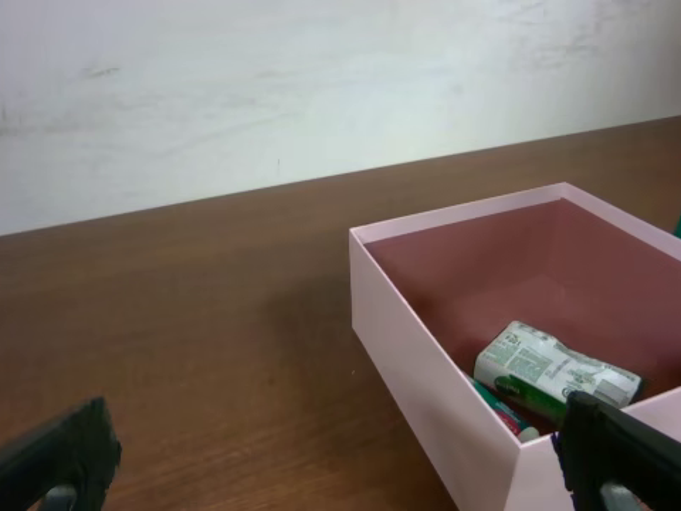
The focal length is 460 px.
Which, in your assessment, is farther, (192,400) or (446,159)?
(446,159)

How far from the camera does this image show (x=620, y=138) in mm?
733

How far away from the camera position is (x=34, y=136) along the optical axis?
20.42 inches

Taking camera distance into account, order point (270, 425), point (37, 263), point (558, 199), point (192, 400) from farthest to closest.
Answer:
point (37, 263) → point (558, 199) → point (192, 400) → point (270, 425)

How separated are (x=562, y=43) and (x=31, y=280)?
75.5 cm

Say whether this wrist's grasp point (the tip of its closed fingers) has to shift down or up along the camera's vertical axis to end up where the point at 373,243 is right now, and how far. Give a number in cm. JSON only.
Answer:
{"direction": "up", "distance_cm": 4.3}

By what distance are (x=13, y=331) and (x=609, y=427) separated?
46.8cm

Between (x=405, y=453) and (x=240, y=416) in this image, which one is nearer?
(x=405, y=453)

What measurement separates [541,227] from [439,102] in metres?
0.336

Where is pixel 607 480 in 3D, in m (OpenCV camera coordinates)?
(0.046, 0.039, 0.079)

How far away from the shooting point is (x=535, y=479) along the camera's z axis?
0.191m

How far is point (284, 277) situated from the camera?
1.482 feet

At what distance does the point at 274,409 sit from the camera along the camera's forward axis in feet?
1.037

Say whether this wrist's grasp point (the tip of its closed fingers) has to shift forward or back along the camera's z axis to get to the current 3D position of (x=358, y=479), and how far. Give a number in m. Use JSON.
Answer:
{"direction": "forward", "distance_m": 0.174}

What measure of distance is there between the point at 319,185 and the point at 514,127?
328mm

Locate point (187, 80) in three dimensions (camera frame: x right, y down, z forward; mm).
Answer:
(-179, -206, 540)

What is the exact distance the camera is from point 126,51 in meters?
0.506

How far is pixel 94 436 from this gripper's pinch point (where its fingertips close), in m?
0.047

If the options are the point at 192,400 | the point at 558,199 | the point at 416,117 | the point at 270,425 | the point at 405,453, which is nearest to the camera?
the point at 405,453

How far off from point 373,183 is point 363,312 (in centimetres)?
32.6

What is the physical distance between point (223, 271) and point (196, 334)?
0.305 ft

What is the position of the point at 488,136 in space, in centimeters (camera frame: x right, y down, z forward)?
(22.9, -18.3, 71.3)

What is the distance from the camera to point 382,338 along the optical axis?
0.310 metres

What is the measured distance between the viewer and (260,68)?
56.0cm

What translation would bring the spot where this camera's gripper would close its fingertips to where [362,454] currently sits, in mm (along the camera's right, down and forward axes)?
(14, 89, 188)

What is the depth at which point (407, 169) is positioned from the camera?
0.664m

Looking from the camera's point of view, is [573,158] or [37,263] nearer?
[37,263]
